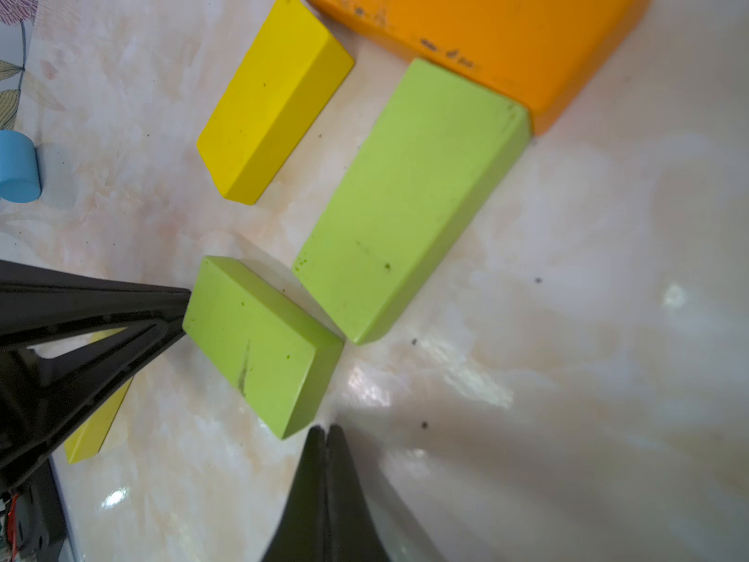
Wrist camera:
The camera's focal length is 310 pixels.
Tell me whether the short yellow block at (295, 67) or the lime bar at (445, 143) is closer to the end effector's fingertips. Answer: the lime bar
How far away from the fingertips is the orange block at (532, 49)? Roughly is fine. Say it as you would aloud. Answer: ten centimetres
Which way should you move, and how far in each direction, so you point directly at the blue cylinder? Roughly is fine. Say it as you would aloud. Answer: left: twenty-eight centimetres, then up: five centimetres
